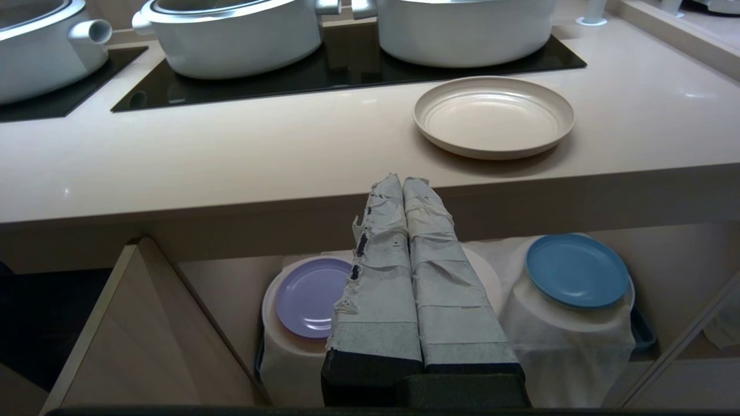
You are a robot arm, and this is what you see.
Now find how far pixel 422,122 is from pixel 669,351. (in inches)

26.1

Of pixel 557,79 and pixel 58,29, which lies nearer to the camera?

pixel 557,79

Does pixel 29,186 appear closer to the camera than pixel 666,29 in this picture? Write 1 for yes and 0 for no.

1

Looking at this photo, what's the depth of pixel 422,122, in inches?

20.1

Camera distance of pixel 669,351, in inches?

27.9

